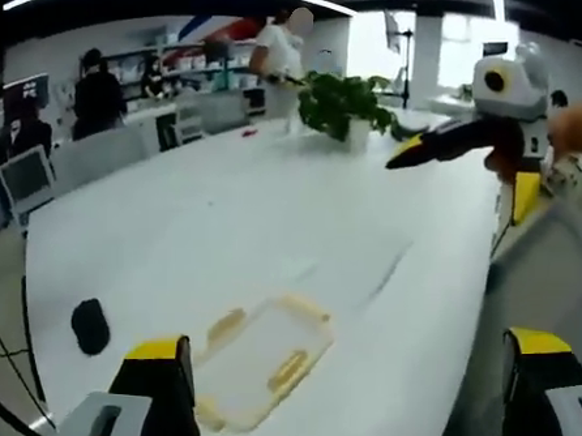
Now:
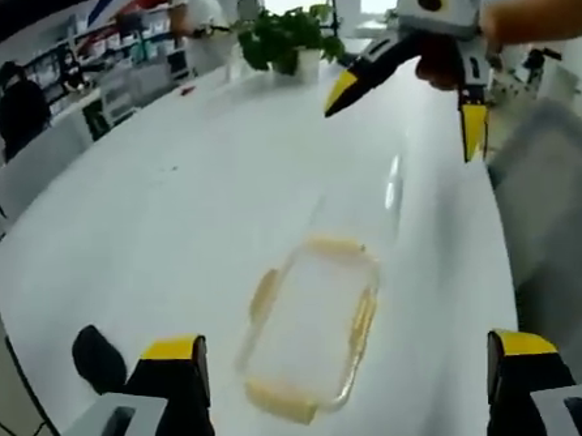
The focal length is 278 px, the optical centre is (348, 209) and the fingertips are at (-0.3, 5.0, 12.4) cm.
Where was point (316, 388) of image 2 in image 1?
[230, 410]
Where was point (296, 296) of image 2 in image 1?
[253, 337]
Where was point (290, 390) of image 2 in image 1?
[213, 403]
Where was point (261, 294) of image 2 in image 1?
[224, 325]
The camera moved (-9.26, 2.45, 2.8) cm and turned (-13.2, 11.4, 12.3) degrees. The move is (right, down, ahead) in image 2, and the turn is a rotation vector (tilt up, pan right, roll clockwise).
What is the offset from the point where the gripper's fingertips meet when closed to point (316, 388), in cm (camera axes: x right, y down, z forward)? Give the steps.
In image 1: (230, 410)
Lens distortion: too large to triangulate
Depth ≈ 20.4 cm
Right of the camera ≈ -2.8 cm
Down from the camera ≈ 15.6 cm
Offset = (right, down, depth) − fingertips = (-2.8, 15.6, 20.4) − (-0.3, 5.0, 12.4) = (-2.5, 10.6, 8.0) cm
Is that point where the fingertips would close? no
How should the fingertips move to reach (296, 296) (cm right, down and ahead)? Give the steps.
In image 1: (253, 337)
Lens distortion: too large to triangulate
Depth ≈ 27.7 cm
Right of the camera ≈ -5.4 cm
Down from the camera ≈ 9.1 cm
Offset = (right, down, depth) − fingertips = (-5.4, 9.1, 27.7) − (-0.3, 5.0, 12.4) = (-5.1, 4.1, 15.3) cm
Is that point where the fingertips would close? no
